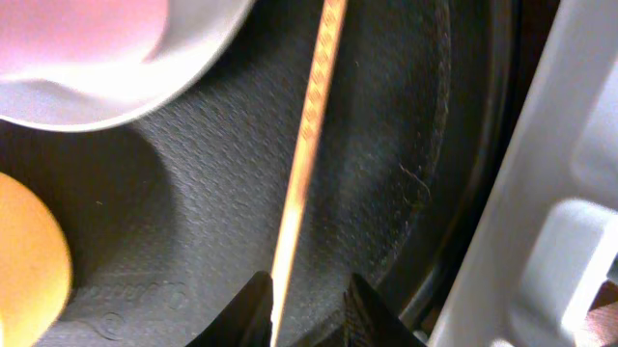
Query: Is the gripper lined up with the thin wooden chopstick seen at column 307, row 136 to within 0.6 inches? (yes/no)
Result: No
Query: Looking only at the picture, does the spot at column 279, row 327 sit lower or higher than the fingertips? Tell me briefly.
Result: The spot at column 279, row 327 is lower in the picture.
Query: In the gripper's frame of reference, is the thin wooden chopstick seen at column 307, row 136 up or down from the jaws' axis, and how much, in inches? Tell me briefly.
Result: Move 1.2 inches up.
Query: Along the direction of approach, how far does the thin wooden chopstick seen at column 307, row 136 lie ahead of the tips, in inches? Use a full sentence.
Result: The thin wooden chopstick seen at column 307, row 136 is 2.0 inches ahead.
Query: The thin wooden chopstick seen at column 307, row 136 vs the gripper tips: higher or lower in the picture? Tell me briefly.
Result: The thin wooden chopstick seen at column 307, row 136 is higher in the picture.
